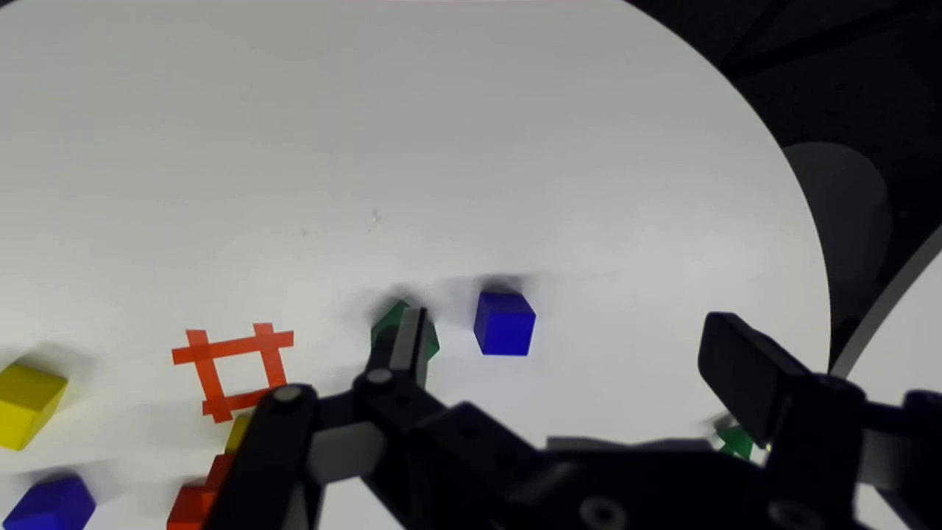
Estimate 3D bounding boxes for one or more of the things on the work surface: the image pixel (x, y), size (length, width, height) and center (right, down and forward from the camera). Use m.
1. blue cube: [504, 324]; [0.053, 0.052, 0.051]; [0.032, 0.060, 0.533] m

